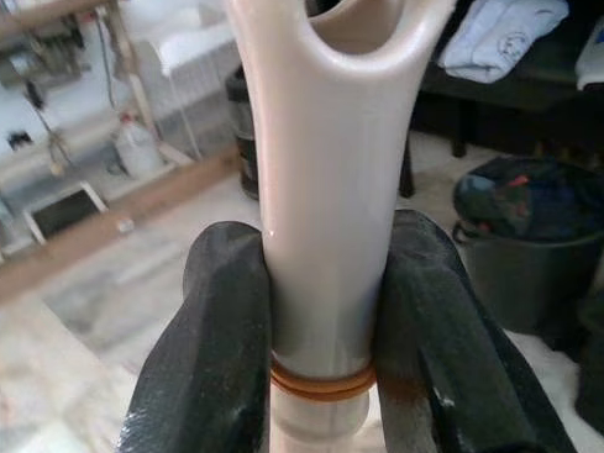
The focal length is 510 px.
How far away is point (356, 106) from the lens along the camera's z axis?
0.206 feet

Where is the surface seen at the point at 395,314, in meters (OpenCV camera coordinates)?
(0.014, 0.013, 0.078)

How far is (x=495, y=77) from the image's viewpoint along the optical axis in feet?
3.173

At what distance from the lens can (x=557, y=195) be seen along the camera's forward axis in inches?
36.56

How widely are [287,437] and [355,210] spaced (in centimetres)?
6.1

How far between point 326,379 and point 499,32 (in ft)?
3.407

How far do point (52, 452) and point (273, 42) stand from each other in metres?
1.181

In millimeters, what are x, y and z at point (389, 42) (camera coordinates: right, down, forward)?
(11, -24, 65)

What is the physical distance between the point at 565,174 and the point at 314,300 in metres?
1.015

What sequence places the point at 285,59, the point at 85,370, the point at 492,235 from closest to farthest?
1. the point at 285,59
2. the point at 492,235
3. the point at 85,370

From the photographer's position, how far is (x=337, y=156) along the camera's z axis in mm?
66

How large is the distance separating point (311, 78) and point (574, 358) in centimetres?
105.6

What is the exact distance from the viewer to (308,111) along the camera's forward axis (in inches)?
2.49

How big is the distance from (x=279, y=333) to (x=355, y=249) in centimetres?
2.4

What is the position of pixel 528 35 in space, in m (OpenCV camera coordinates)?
(0.433, -0.368, 0.968)

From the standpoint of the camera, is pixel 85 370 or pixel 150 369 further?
pixel 85 370

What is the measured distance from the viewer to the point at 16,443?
104.6cm

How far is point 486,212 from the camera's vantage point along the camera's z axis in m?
0.938

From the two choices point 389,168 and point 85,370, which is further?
point 85,370

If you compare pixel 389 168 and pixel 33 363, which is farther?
pixel 33 363

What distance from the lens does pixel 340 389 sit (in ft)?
0.309

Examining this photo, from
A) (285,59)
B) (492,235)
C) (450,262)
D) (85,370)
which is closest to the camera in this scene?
(285,59)

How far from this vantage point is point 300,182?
69mm
